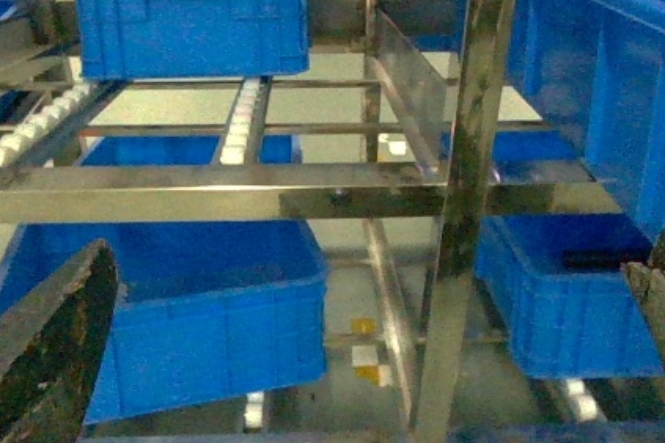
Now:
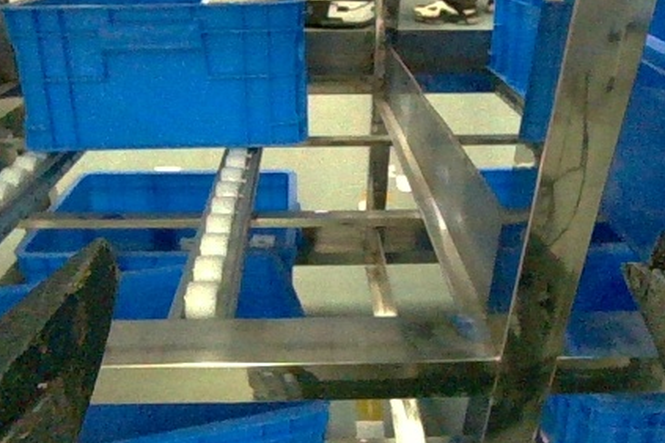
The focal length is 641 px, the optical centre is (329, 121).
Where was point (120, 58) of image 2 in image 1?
[159, 2]
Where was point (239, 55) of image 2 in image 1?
[254, 0]
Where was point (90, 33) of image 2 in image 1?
out of view
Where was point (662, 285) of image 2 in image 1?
on the gripper
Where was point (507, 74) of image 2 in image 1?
hidden
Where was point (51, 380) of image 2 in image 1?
on the gripper
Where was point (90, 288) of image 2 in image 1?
on the gripper
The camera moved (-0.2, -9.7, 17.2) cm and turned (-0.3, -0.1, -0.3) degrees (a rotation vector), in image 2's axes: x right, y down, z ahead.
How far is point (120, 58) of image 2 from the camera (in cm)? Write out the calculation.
Match in image 1: (159, 2)
Lens distortion: small
With the camera's turn undone = (159, 2) rotated by (0.3, 0.1, 0.3) degrees = (161, -2)
Disparity in y = -2 - 58 = -60 px
Pixels from centre = -2 - 121 = -123 px
Depth = (focal length · move down - pixels from centre · move ahead) / disparity = (641 · (-9.7) - (-123) · 17.2) / (-60) = (-6217.7 - (-2115.6)) / (-60) = -4102.1 / (-60) = 68.4 cm
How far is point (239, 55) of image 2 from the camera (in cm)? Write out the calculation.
Match in image 1: (254, 0)
Lens distortion: small
With the camera's turn undone = (254, 0) rotated by (0.3, 0.1, 0.3) degrees = (256, -4)
Disparity in y = -4 - 55 = -59 px
Pixels from centre = -4 - 121 = -125 px
Depth = (focal length · move down - pixels from centre · move ahead) / disparity = (641 · (-9.7) - (-125) · 17.2) / (-59) = (-6217.7 - (-2150)) / (-59) = -4067.7 / (-59) = 68.9 cm
